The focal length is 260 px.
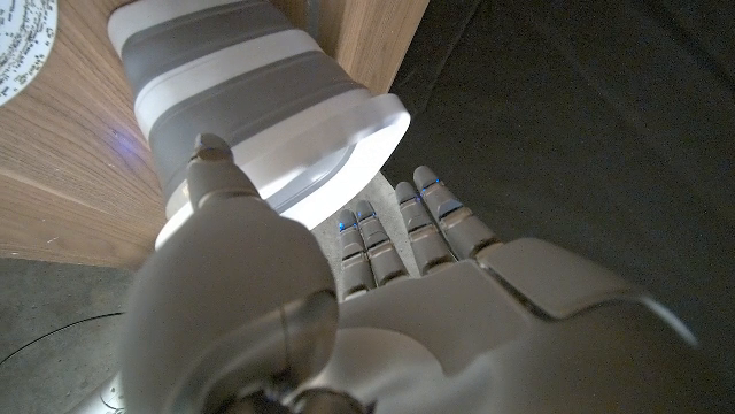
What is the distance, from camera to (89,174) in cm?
30.6

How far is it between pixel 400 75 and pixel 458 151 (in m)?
0.231

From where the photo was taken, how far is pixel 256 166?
146 mm

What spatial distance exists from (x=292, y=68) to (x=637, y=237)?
56.6 centimetres

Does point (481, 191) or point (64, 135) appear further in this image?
point (481, 191)

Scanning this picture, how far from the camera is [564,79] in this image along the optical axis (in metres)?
0.378

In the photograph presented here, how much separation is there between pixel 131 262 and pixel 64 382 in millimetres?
557

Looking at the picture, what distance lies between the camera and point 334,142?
16.0cm

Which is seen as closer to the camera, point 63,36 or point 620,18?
point 63,36

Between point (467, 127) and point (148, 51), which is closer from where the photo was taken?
point (148, 51)

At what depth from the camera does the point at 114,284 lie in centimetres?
78.9

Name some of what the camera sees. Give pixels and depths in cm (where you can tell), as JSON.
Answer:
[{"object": "plate", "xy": [25, 47]}, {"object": "grey-and-white bucket", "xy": [254, 105], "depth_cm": 17.2}]

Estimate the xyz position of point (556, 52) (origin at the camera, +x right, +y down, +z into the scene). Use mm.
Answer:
(280, -214, 368)

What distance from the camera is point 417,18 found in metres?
0.489

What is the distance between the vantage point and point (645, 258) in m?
0.424

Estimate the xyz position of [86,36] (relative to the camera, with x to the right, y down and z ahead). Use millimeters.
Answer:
(-219, -130, 204)

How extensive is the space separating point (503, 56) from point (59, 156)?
0.606m

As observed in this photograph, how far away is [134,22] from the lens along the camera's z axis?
0.196 meters
